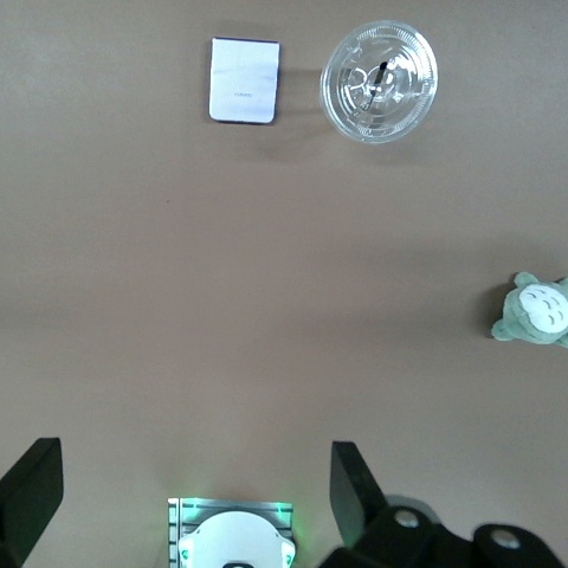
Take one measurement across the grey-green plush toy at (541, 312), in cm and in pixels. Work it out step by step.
Real span ≈ 7.4 cm
Edges: (538, 343), (545, 283)
Span in the image = √((545 − 538)² + (343 − 283)²) = 60 px
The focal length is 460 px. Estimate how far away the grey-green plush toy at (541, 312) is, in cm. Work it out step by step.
Depth = focal length × real span ÷ span in the image = 460 × 7.4 ÷ 60 = 56.7 cm
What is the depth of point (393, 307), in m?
0.613
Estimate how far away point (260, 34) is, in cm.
51.2
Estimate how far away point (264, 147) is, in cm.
55.0
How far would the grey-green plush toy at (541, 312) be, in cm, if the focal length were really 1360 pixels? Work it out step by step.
Depth = focal length × real span ÷ span in the image = 1360 × 7.4 ÷ 60 = 167.7 cm
